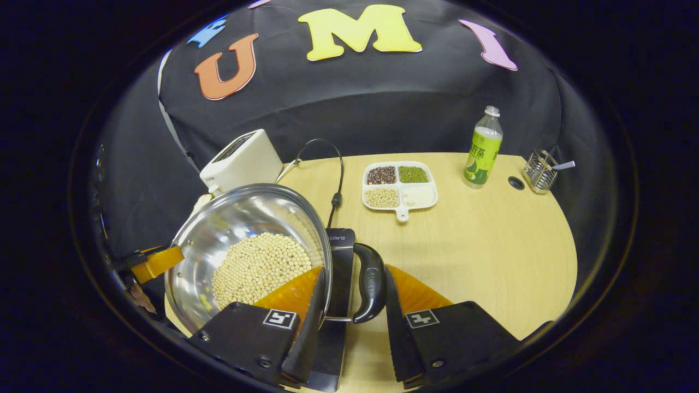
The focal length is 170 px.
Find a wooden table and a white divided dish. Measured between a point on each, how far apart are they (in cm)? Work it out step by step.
Wooden table: pixel (491, 245), depth ≈ 23.6 cm
White divided dish: pixel (400, 188), depth ≈ 36.1 cm
Offset in the image plane ≈ 19.9 cm
Depth offset = 36.1 - 23.6 = 12.5 cm
Distance = √(offset in the image plane² + depth offset²) = √(19.9² + 12.5²) = 23.5 cm
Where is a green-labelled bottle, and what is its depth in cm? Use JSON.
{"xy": [483, 147], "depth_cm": 26.1}
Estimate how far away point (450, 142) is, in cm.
53.1
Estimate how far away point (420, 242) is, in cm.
28.3
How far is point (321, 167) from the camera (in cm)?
48.8
